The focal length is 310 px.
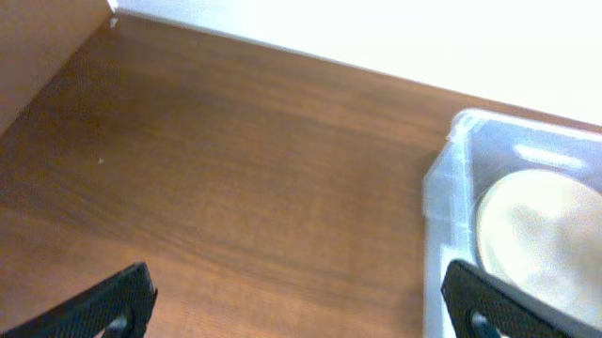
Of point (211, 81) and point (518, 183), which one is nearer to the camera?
point (518, 183)

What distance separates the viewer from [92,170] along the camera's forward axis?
1.478 feet

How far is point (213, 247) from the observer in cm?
40.8

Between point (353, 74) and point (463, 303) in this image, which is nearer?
point (463, 303)

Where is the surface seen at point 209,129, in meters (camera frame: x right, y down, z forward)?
(-0.151, -0.066, 0.497)

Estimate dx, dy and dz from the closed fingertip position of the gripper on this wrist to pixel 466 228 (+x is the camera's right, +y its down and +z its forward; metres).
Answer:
(0.162, 0.024, 0.203)

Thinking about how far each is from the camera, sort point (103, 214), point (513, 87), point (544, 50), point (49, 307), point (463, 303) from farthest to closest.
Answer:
point (513, 87) > point (544, 50) > point (103, 214) > point (49, 307) > point (463, 303)

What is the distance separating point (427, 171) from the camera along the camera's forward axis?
48.3cm

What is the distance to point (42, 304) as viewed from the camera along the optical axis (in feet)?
1.194

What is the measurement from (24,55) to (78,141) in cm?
16.4

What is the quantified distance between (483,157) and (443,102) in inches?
7.60

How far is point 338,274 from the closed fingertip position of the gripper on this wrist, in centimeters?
32.7

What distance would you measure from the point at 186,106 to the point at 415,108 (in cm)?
39.7

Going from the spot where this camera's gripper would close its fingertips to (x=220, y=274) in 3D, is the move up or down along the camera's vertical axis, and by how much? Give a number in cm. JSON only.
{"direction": "down", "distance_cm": 10.2}

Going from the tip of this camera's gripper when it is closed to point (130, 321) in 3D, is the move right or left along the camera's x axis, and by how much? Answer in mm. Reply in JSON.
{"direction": "left", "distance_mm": 46}

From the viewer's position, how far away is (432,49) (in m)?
0.519

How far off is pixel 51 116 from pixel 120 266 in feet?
0.955

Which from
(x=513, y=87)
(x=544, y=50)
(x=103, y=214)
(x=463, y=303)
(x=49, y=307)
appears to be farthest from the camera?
(x=513, y=87)

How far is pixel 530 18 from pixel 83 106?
0.708 metres

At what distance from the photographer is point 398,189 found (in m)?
0.465

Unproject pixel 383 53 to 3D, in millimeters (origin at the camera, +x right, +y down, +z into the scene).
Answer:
(147, -211, 552)

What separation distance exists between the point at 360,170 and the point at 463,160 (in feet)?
0.549

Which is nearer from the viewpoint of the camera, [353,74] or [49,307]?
[49,307]

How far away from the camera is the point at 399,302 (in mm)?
389

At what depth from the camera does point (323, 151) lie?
0.489 meters

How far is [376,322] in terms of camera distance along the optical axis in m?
0.377

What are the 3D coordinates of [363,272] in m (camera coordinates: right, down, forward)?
(0.082, 0.137, 0.404)
